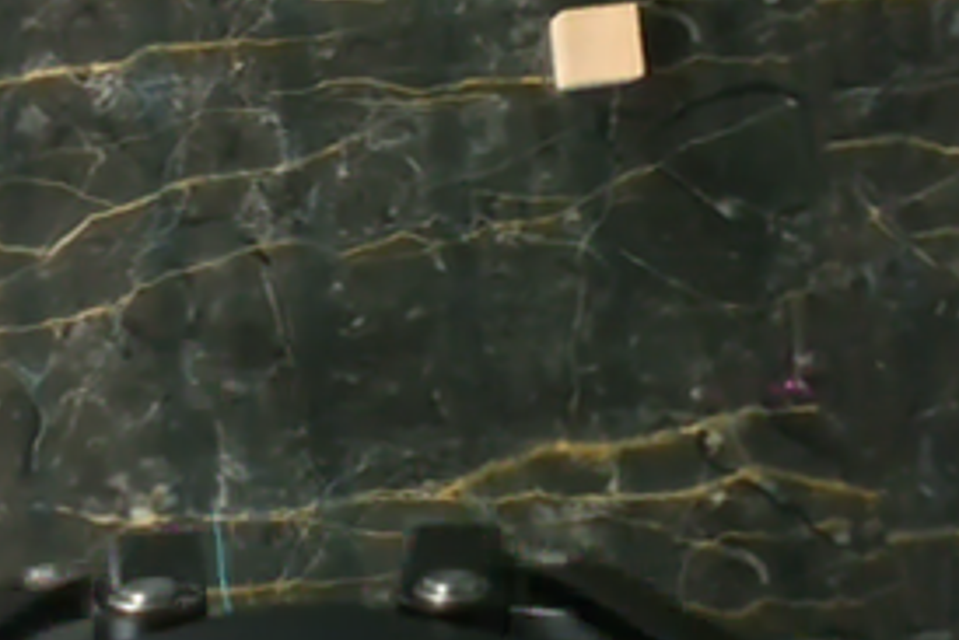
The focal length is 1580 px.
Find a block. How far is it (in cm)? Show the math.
Location: (603, 47)
Edges: (552, 52), (643, 40)
Span in the image = √((643 − 552)² + (52 − 40)²) = 92 px
Real span ≈ 2.4 cm
Distance from the camera = focal length × real span / span in the image = 1580 × 2.4 / 92 = 41.2 cm
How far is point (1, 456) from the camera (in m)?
0.421
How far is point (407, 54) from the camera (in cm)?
43.3
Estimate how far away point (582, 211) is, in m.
0.430
